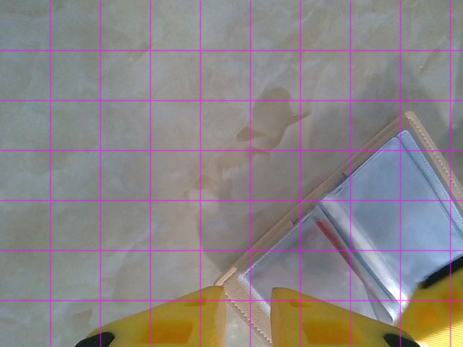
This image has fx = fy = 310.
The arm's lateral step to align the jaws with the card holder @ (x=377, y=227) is 8 centimeters to the right.
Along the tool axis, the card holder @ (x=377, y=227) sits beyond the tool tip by 9 centimeters.
